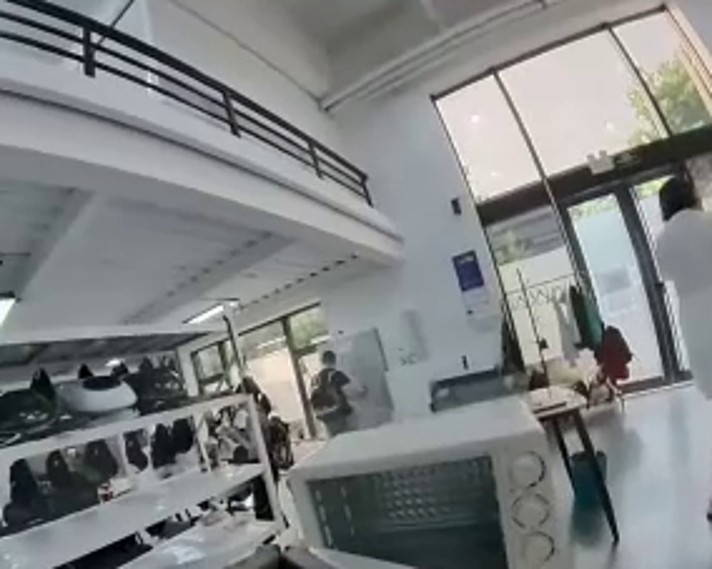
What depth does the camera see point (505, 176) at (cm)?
Roughly 484.8 centimetres from the viewpoint.

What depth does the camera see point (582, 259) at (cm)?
Roughly 435.5 centimetres from the viewpoint.

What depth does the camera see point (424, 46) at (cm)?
Roughly 472.8 centimetres from the viewpoint.

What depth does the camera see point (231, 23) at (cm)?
Roughly 393.0 centimetres from the viewpoint.

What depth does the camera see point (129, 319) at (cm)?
Roughly 449.5 centimetres from the viewpoint.

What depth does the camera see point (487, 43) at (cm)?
Roughly 484.5 centimetres from the viewpoint.

